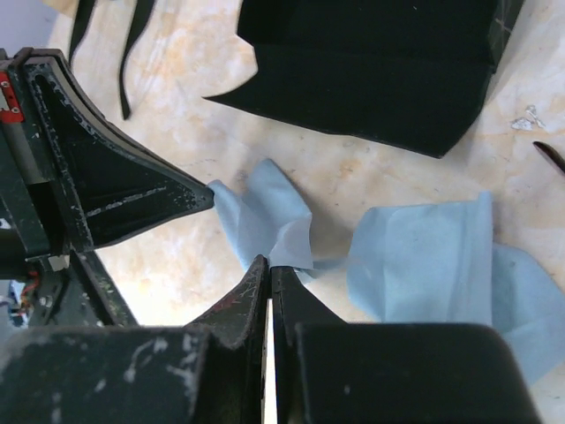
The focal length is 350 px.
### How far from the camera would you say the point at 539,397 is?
I'd say 13.9 cm.

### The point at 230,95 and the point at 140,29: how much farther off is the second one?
It's 9.5 cm deeper.

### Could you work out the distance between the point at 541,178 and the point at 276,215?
Somewhere around 13.8 cm.

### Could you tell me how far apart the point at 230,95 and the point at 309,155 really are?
It comes to 6.8 cm.

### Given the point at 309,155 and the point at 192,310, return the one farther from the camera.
The point at 192,310 is the more distant one.

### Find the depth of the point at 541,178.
Approximately 14.8 cm.

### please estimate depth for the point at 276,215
22.2 cm, roughly.

